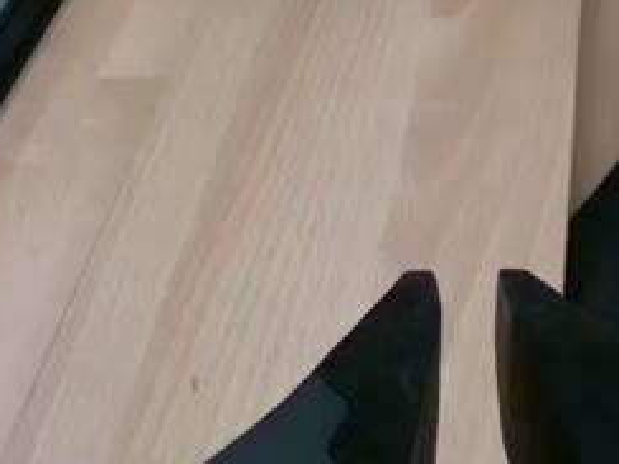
Input: Where along the depth axis is the spot at pixel 610,163, counting from the camera?
[1] 373 millimetres
[2] 1446 millimetres
[3] 735 millimetres
Output: 1
Input: What is the depth value of the spot at pixel 102,247?
[1] 157 millimetres
[2] 240 millimetres
[3] 366 millimetres
Output: 3
Input: What's the depth to the spot at pixel 267,391?
[1] 961 millimetres
[2] 310 millimetres
[3] 545 millimetres
Output: 2
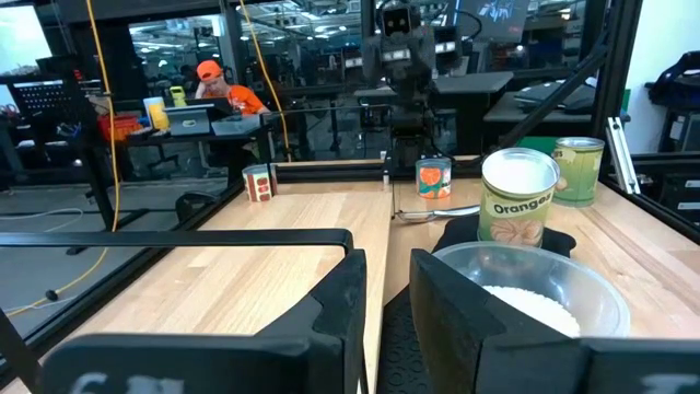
Input: Where along the depth axis is the spot at pixel 666,116, counting from the camera?
[1] 645 millimetres
[2] 3052 millimetres
[3] 1403 millimetres
Output: 2
Input: What is the depth value of the spot at pixel 588,253?
[1] 440 millimetres
[2] 755 millimetres
Output: 1
Input: What's the depth to the spot at pixel 337,286?
[1] 52 millimetres
[2] 78 millimetres
Output: 2
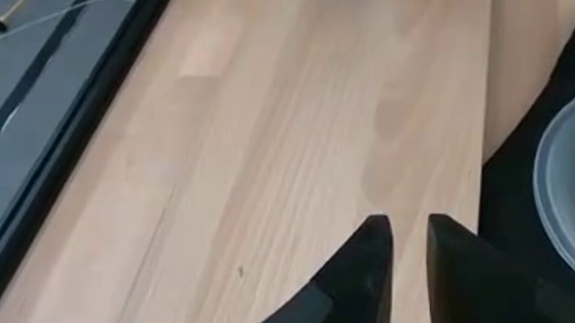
Input: Where along the depth axis is the spot at pixel 276,281, counting from the camera?
[1] 307 millimetres
[2] 442 millimetres
[3] 917 millimetres
[4] 636 millimetres
Output: 1
Input: What is the depth value of the spot at pixel 539,183?
[1] 273 millimetres
[2] 567 millimetres
Output: 1
Input: What's the depth to the spot at pixel 296,59?
[1] 1165 millimetres
[2] 687 millimetres
[3] 239 millimetres
[4] 405 millimetres
Output: 4
